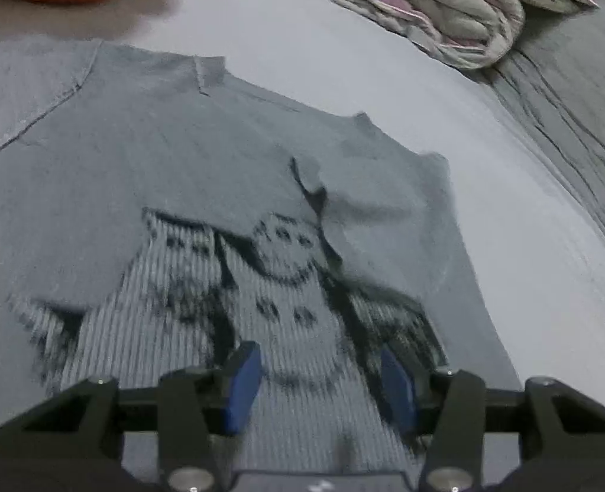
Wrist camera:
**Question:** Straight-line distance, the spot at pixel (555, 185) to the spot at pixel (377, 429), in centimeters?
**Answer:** Around 62.7 cm, point to point.

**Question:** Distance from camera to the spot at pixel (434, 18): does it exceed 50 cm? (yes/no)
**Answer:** Yes

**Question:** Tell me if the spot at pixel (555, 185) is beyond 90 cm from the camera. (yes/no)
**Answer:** No

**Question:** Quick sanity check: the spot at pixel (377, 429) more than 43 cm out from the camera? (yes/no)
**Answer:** No

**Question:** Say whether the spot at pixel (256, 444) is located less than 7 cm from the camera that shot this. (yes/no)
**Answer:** No

